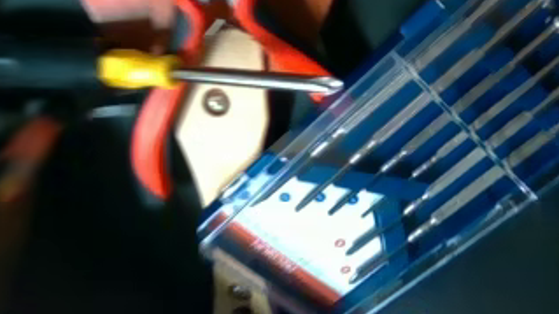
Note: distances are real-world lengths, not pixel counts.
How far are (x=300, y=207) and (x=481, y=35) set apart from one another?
0.243 feet

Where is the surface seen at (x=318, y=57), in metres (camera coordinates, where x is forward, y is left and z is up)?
(0.191, -0.012, 0.033)

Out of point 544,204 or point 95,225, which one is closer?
point 544,204

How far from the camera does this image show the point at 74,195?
0.216 m

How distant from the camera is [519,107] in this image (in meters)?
0.182

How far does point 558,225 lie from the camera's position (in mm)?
173

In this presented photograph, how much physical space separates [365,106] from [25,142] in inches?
4.61

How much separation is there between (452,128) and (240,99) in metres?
0.066

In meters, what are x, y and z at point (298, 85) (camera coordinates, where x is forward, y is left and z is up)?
(0.153, -0.004, 0.019)

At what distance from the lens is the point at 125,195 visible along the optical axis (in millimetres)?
219

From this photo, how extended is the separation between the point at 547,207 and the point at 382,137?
0.054 m

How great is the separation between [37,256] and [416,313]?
0.128 metres

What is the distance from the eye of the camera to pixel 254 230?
0.634ft

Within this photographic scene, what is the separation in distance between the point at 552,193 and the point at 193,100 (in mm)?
117

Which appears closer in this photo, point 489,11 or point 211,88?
point 489,11

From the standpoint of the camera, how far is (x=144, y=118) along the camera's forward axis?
0.182m

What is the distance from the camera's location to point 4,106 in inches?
7.72

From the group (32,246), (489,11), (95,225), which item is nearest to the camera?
(489,11)

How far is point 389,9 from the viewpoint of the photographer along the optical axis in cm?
19.2

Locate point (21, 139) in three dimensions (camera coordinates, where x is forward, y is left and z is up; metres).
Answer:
(0.193, 0.092, 0.006)

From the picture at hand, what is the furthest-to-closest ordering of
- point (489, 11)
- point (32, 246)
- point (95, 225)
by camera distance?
point (95, 225) > point (32, 246) > point (489, 11)

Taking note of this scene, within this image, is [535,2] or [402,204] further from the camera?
[402,204]

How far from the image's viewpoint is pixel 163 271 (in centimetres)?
22.8
